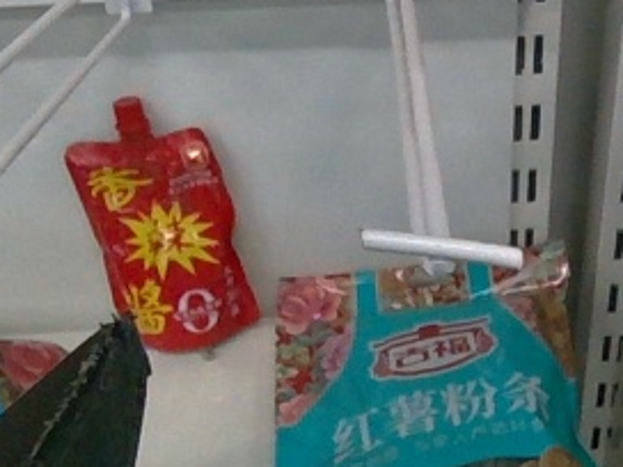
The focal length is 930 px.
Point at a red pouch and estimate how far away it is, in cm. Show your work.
Location: (152, 188)
Edges: (101, 244), (229, 201)
Apparent size = sqrt((229 - 101)^2 + (244 - 201)^2) = 135 px
True size: about 8.7 cm
Distance from the camera = focal length * true size / apparent size = 930 * 8.7 / 135 = 59.9 cm
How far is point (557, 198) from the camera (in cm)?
66.4
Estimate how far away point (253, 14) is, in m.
0.54
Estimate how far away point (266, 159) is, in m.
0.59
